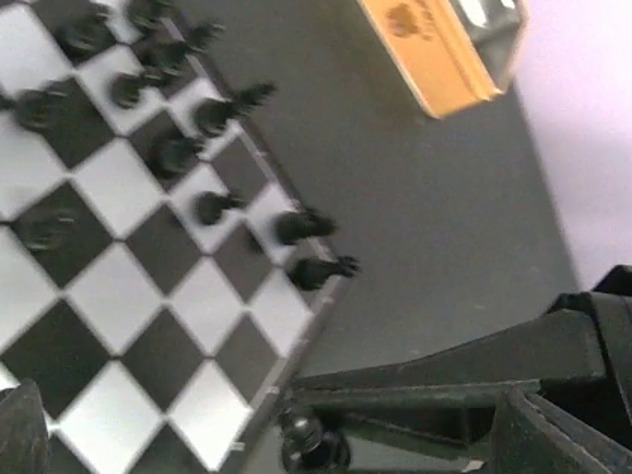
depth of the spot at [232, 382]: 25.5 centimetres
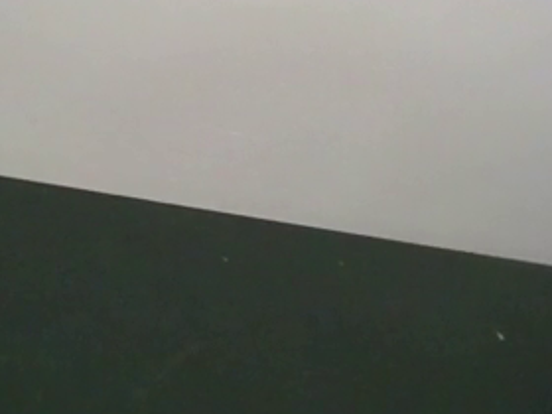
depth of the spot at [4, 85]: 71.4 centimetres
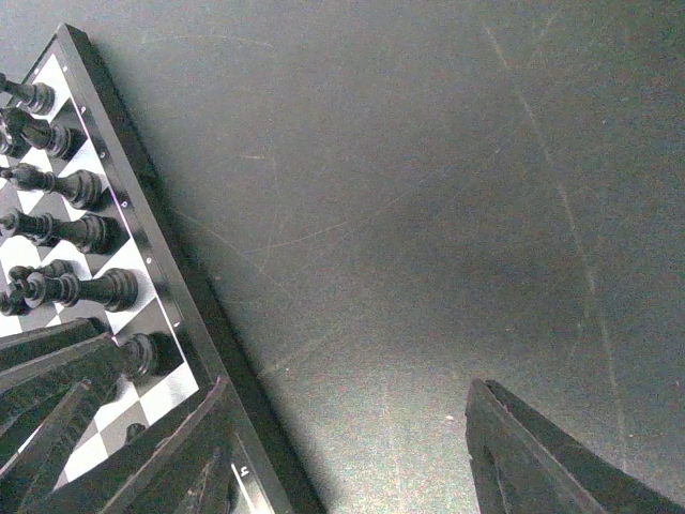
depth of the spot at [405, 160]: 14.9 centimetres
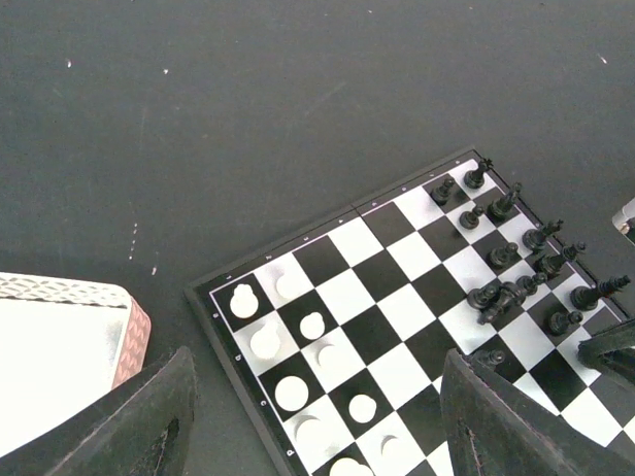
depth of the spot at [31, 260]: 28.0 centimetres
